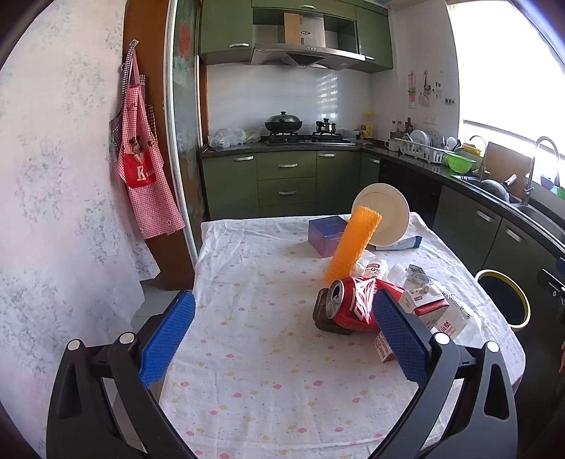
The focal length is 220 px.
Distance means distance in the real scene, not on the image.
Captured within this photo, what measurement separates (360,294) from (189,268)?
1144 mm

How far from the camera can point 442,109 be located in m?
1.147

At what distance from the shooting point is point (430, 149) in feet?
3.697

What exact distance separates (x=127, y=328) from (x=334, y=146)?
5.859ft

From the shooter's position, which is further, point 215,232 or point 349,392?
point 215,232

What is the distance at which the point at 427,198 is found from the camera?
100.3cm

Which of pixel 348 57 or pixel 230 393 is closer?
pixel 230 393

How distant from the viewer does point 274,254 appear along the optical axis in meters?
0.461

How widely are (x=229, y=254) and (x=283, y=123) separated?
144.0cm

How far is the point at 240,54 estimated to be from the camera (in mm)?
1327

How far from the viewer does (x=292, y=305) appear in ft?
1.103

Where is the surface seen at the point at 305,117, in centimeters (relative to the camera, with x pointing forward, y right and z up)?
(188.3, 24.1, 111.6)

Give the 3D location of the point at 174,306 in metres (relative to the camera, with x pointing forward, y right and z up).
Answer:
(0.089, -0.050, -0.034)

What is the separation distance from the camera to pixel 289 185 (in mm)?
1658

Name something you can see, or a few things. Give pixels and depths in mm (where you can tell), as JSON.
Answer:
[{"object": "white dotted cloth", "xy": [247, 318], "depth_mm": 313}, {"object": "crushed red can", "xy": [353, 304], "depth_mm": 243}, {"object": "red apron", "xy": [141, 166], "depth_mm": 820}, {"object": "purple box", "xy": [325, 233], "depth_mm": 431}, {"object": "orange mesh tube", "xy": [353, 247]}, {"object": "red-and-white milk carton", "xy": [429, 311], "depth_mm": 173}]

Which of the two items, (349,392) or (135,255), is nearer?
(349,392)

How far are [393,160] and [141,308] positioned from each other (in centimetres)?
190.1

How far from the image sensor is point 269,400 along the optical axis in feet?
0.653
